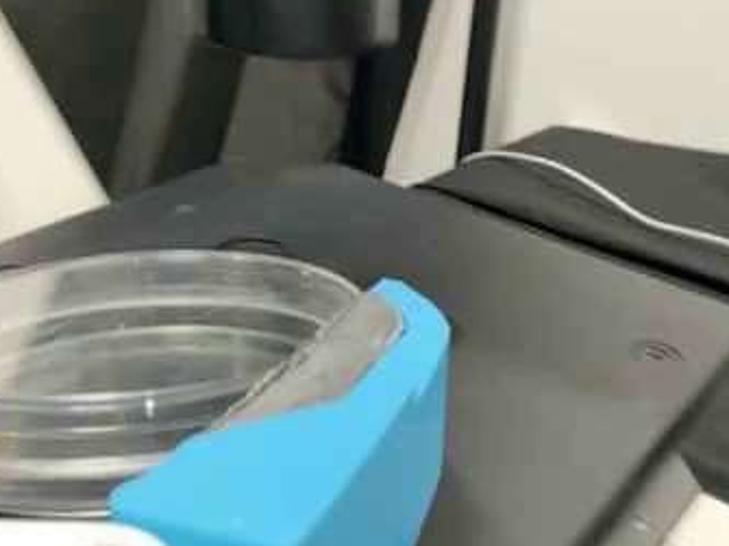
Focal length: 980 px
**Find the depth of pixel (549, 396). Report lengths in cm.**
23.0

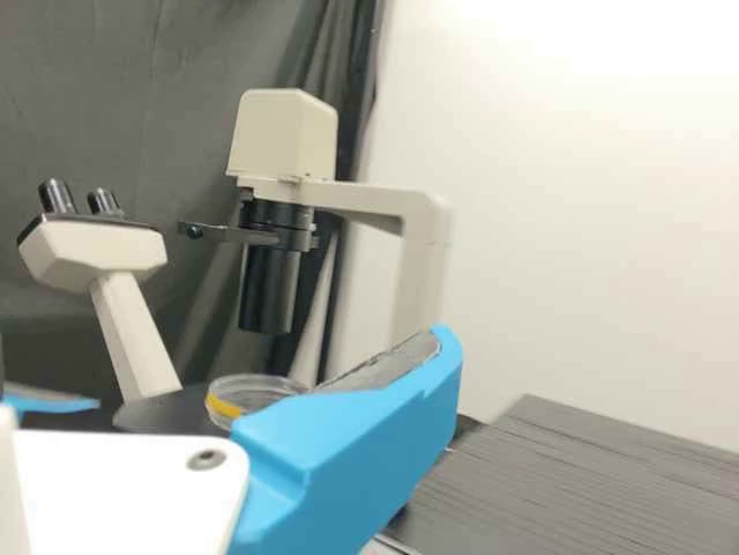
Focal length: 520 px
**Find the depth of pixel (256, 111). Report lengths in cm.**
33.4

